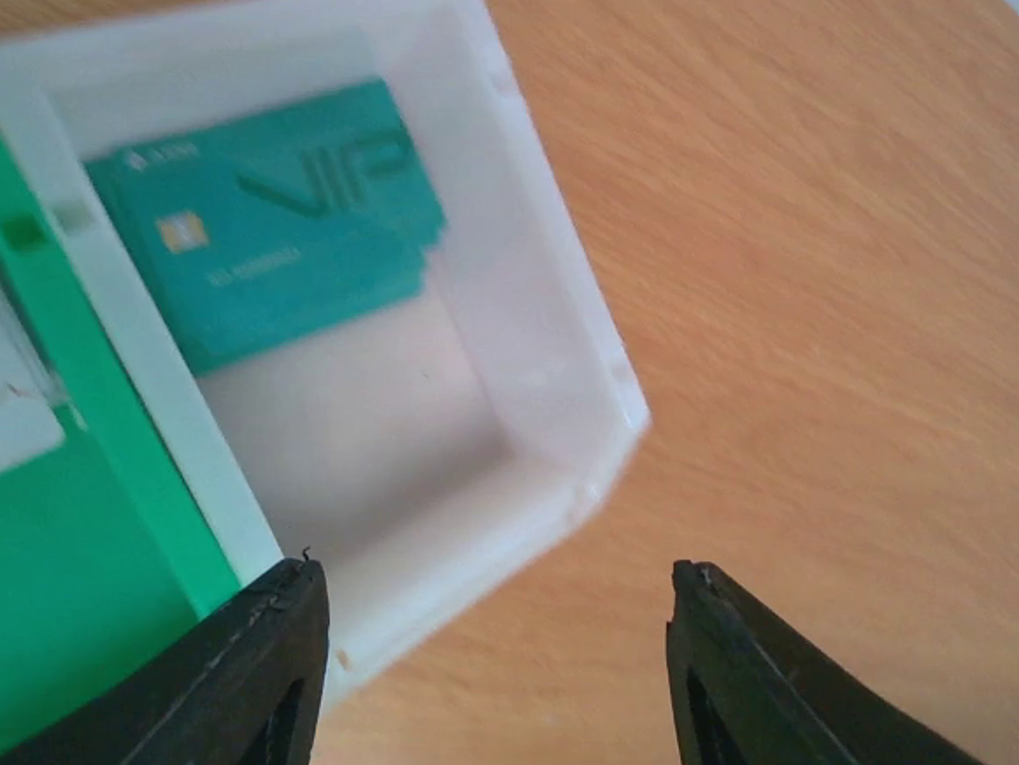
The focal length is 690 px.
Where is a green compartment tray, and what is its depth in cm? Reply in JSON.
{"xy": [79, 560], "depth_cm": 20.0}
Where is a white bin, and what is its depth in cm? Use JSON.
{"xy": [425, 443], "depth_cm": 25.5}
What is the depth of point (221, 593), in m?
0.147
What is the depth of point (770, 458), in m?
0.344
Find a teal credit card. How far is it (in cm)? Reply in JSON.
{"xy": [270, 227], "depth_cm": 20.3}
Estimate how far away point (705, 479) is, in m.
0.322
